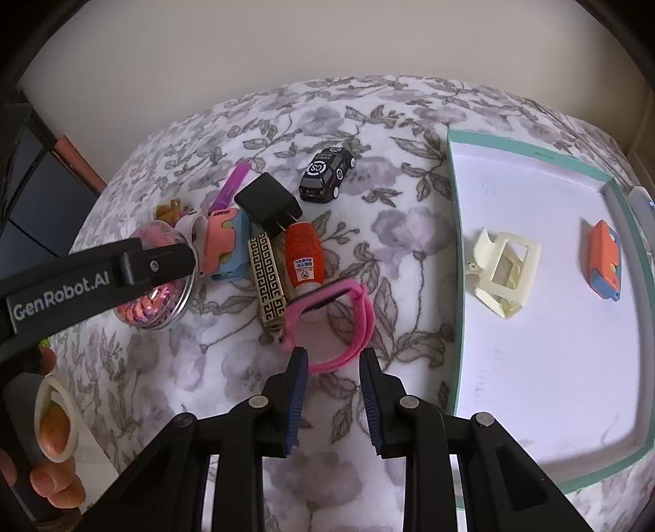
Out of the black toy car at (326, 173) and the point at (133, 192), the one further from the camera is the point at (133, 192).
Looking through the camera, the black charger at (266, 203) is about 7.7in away.
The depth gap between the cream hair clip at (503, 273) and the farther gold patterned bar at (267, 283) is 1.4in.
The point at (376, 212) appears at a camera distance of 7.8in.
